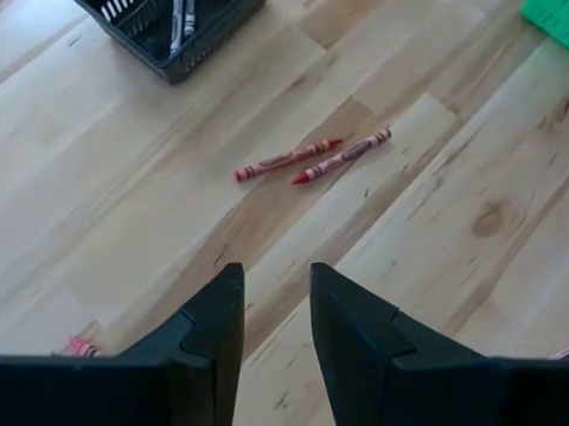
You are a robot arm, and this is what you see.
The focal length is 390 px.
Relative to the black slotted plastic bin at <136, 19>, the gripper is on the right.
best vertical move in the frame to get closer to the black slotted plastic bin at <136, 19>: up
